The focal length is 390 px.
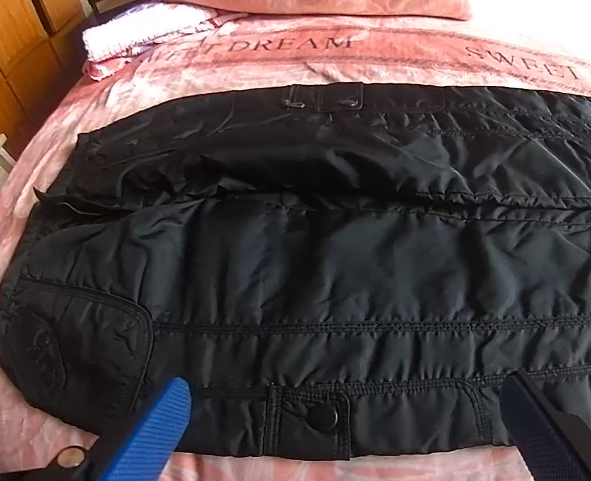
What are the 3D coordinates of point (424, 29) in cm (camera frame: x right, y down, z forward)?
(20.2, -35.3, 54.8)

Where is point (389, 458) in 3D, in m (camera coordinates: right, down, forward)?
(0.057, 0.140, 0.216)

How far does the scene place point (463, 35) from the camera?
0.529 m

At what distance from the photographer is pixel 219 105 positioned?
457mm

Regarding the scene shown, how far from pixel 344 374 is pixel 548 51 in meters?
0.614

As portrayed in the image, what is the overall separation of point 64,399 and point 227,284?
0.181 m

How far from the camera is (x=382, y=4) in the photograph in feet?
1.885

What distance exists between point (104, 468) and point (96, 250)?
30.6 centimetres

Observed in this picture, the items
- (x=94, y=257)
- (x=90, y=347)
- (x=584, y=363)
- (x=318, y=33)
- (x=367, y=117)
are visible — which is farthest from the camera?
(x=318, y=33)

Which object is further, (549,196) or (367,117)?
(367,117)

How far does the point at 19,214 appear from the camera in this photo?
0.464 m

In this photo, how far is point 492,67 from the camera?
456mm

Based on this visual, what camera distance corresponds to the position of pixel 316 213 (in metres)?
0.330

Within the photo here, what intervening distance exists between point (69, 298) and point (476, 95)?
0.483m

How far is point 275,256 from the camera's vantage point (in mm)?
311

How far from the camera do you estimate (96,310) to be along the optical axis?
11.99 inches

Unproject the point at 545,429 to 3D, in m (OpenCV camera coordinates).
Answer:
(0.060, 0.046, 0.071)

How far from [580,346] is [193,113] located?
477 millimetres

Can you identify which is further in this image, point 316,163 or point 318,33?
point 318,33

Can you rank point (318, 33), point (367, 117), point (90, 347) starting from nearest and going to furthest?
point (90, 347)
point (367, 117)
point (318, 33)

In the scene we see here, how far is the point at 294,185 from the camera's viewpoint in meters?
0.335

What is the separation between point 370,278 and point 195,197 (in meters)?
0.178
